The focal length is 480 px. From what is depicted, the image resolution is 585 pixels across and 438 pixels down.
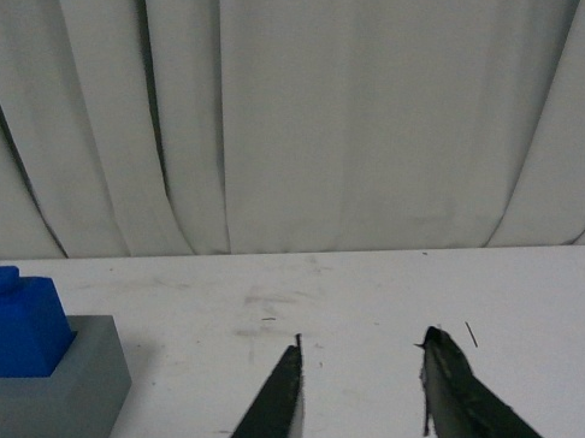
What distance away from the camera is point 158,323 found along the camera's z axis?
517mm

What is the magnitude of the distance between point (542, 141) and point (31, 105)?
0.548 metres

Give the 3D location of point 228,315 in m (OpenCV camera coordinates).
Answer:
(-0.071, 0.107, 0.527)

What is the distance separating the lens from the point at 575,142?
0.533 metres

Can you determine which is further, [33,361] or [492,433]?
[33,361]

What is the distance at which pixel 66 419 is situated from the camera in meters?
0.329

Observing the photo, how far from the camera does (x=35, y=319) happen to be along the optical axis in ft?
1.072

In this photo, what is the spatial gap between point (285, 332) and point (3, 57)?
38.9 cm

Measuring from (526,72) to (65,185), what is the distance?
52.6 cm

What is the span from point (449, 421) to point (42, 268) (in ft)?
2.119

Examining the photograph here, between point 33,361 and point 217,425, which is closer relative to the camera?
point 33,361

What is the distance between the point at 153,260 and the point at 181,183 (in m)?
0.130

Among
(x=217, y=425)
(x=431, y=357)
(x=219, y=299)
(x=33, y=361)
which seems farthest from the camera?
(x=219, y=299)

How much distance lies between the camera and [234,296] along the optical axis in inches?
21.99

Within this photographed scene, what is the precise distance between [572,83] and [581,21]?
2.43 inches

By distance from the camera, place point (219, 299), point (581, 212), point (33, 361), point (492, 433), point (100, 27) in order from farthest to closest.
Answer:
point (581, 212)
point (219, 299)
point (100, 27)
point (33, 361)
point (492, 433)

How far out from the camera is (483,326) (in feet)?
1.640

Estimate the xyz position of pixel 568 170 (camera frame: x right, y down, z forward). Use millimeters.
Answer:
(323, -57, 555)

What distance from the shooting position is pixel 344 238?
620mm

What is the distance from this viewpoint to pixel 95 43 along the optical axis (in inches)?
18.24

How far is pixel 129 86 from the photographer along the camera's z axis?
487mm

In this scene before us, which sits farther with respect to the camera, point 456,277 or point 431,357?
point 456,277

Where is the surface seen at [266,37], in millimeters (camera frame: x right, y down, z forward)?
(-25, -174, 471)
